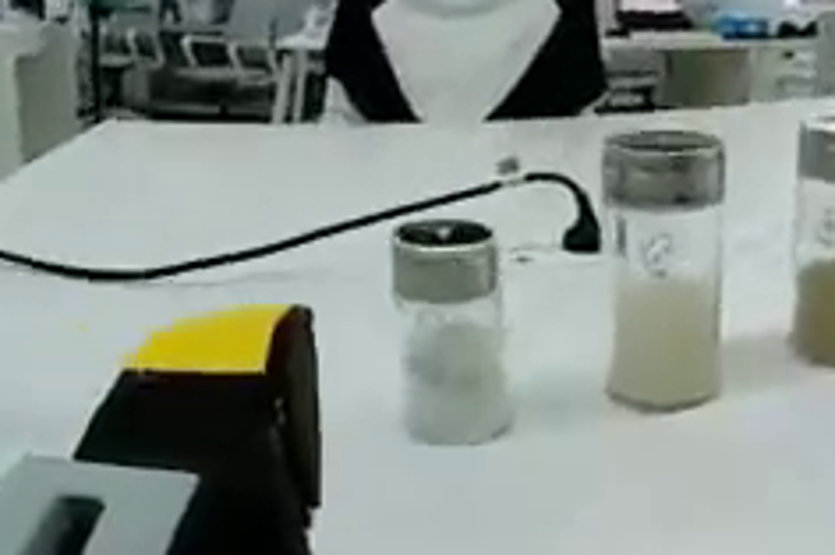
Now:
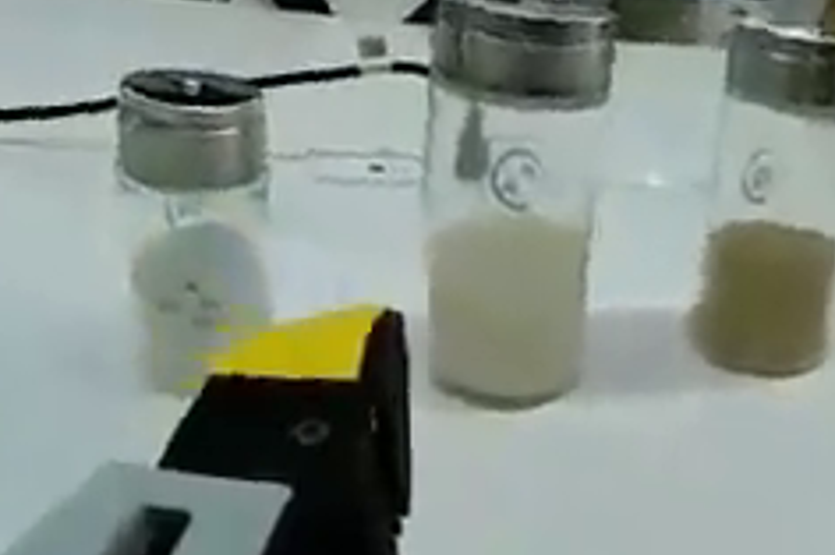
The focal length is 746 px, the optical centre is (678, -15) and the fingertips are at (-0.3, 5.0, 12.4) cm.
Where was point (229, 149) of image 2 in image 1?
[480, 272]
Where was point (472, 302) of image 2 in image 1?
[639, 342]
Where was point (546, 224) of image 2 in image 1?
[682, 283]
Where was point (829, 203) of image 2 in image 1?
out of view
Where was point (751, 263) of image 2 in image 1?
[829, 288]
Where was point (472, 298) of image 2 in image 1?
[639, 340]
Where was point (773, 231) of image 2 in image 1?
out of view
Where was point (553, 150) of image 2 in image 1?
[685, 233]
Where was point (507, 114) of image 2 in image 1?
[651, 216]
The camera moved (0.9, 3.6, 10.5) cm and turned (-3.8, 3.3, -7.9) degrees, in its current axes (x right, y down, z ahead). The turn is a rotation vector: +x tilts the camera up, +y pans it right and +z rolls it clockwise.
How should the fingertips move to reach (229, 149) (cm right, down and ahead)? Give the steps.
In image 1: (480, 272)
Lens distortion: too large to triangulate
Depth ~ 16.4 cm
Right of the camera ~ -11.6 cm
Down from the camera ~ 4.2 cm
Offset = (right, down, depth) - fingertips = (-11.6, 4.2, 16.4) - (-0.3, 5.0, 12.4) = (-11.3, -0.8, 4.0) cm
If I closed now, would that point be between the fingertips? no
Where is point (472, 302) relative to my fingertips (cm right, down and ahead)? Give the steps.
In image 1: (639, 342)
Lens distortion: too large to triangulate
Depth ~ 19.5 cm
Right of the camera ~ -5.9 cm
Down from the camera ~ 9.1 cm
Offset = (right, down, depth) - fingertips = (-5.9, 9.1, 19.5) - (-0.3, 5.0, 12.4) = (-5.6, 4.1, 7.1) cm
If I closed now, would that point be between the fingertips? no
